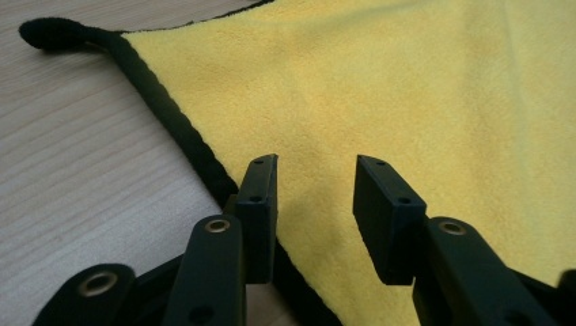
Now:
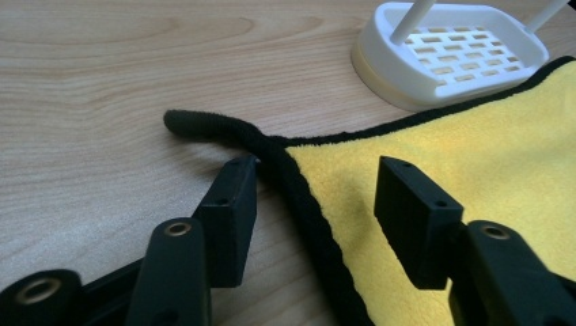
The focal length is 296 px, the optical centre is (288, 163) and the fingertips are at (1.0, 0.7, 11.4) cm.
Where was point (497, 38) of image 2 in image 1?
out of view
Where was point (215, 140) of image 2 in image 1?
[78, 49]
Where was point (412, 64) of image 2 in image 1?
out of view
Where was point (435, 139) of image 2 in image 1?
[279, 14]
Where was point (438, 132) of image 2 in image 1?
[281, 8]
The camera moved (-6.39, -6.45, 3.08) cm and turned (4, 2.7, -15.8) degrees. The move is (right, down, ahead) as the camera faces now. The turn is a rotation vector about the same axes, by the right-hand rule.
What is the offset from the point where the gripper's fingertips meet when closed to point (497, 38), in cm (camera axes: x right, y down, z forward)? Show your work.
Same point in image 1: out of view, so can't triangulate
Estimated depth ≈ 23.9 cm
Right of the camera ≈ 17.1 cm
Down from the camera ≈ -10.2 cm
Offset = (right, down, depth) − fingertips = (17.1, -10.2, 23.9) − (1.0, 0.7, 11.4) = (16.1, -10.9, 12.5) cm
Between the fingers? no
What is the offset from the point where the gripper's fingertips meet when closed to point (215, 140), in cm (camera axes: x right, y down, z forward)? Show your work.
Same point in image 1: (78, 49)
Lens distortion: small
With the camera's turn undone = (78, 49) rotated by (-4, -2.7, 15.8) degrees = (100, 14)
Parallax in y = 14 − 140 = -126 px
Pixels from centre = 14 − 163 = -149 px
Depth = (focal length × move down − pixels from centre × move ahead) ÷ parallax = (296 × (-6.45) − (-149) × 3.08) ÷ (-126) = (-1909.2 − (-458.92)) ÷ (-126) = -1450.28 ÷ (-126) = 11.5 cm
Right of the camera = (x − centre x) × depth ÷ focal length = (215 − 288) × 11.5 ÷ 296 = -2.8 cm
Down from the camera = (y − centre y) × depth ÷ focal length = (140 − 163) × 11.5 ÷ 296 = -0.9 cm
Offset = (right, down, depth) − fingertips = (-2.8, -0.9, 11.5) − (1.0, 0.7, 11.4) = (-3.8, -1.6, 0.1) cm
Between the fingers? maybe
